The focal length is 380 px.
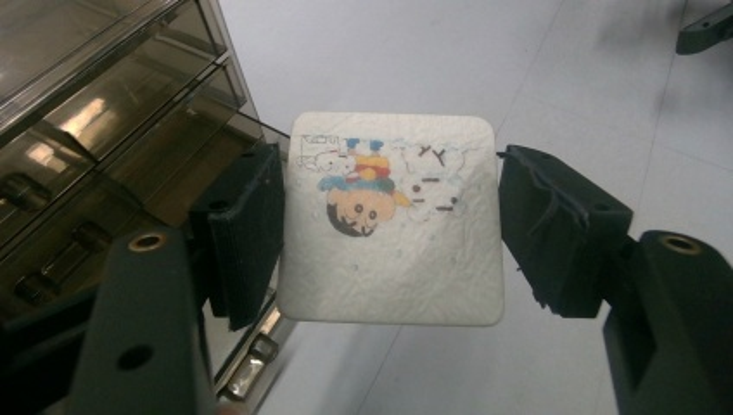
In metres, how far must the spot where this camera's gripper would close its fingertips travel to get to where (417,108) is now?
0.167

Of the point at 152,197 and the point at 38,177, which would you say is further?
the point at 152,197

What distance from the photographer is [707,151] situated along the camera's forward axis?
242 mm

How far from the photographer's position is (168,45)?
0.507ft

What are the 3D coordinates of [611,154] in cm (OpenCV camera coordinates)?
(15.7, -3.4, 24.0)

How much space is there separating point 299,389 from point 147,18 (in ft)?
0.549

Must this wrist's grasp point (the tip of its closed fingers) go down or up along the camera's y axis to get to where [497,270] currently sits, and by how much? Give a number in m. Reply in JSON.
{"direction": "down", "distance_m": 0.019}

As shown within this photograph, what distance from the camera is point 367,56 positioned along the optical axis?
287mm

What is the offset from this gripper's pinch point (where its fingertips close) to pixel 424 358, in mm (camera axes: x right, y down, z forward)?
(22, 76, 68)

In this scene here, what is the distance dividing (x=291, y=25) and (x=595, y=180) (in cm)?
25.3

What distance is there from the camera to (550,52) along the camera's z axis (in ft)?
0.956

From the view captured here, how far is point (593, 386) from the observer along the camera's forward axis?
17.0 cm

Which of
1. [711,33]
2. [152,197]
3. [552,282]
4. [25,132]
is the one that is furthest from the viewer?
[711,33]

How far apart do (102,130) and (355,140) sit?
11.1 centimetres

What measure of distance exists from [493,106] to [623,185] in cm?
9.5

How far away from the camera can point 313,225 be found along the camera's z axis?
0.291 feet

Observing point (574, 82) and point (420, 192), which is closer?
point (420, 192)

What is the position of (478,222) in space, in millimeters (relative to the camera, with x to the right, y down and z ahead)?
(26, 3, 89)

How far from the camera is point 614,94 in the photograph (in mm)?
269

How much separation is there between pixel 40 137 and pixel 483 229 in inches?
5.69

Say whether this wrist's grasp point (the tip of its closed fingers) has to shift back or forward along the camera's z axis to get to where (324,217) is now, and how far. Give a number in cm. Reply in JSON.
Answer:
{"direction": "back", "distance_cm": 1.9}

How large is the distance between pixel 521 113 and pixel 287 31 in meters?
0.191

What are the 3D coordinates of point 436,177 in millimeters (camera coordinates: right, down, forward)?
(17, -7, 91)

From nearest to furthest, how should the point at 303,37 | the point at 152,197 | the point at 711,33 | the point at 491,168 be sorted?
the point at 491,168 < the point at 152,197 < the point at 711,33 < the point at 303,37

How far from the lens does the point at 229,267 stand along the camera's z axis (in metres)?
0.066

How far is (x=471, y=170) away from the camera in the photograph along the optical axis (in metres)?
0.092

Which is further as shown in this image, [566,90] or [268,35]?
[268,35]
